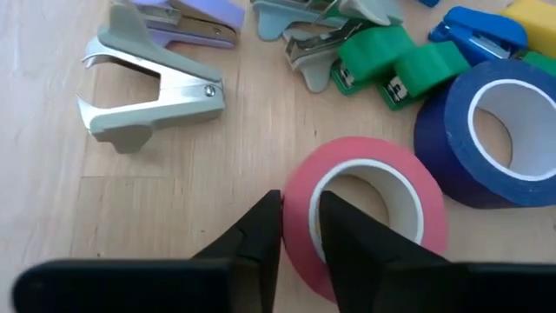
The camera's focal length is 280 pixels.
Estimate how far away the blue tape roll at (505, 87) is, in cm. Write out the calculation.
True span ≈ 6.2 cm
Edges: (484, 62), (484, 208)
Span in pixels = 208 - 62 = 146 px
Depth = focal length × true span / span in pixels = 280 × 6.2 / 146 = 11.9 cm
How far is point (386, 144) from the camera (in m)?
0.111
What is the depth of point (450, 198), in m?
0.127
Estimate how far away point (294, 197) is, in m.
0.104
